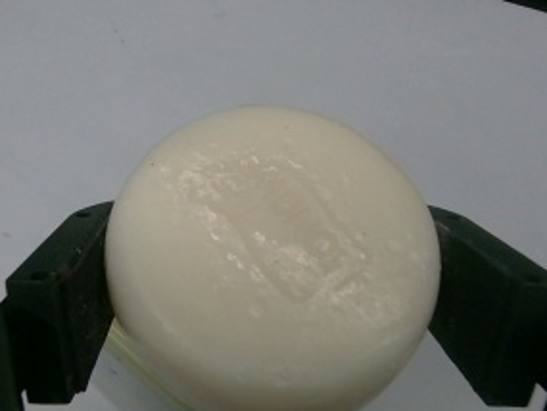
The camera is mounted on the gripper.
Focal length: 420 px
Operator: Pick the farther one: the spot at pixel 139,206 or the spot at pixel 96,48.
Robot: spot at pixel 96,48
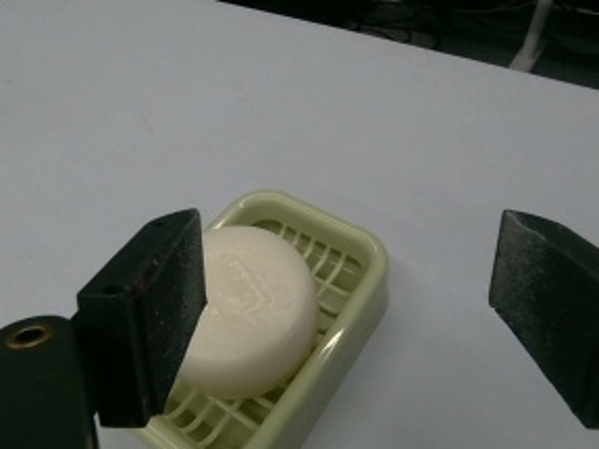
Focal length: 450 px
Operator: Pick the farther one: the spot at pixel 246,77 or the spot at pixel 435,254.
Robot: spot at pixel 246,77
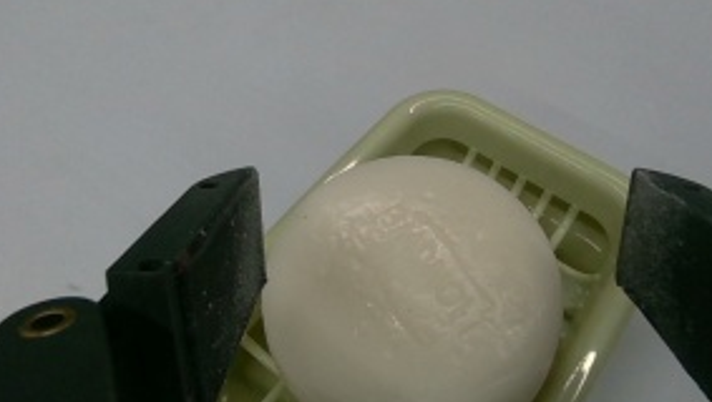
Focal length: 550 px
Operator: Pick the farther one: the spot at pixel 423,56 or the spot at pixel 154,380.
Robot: spot at pixel 423,56
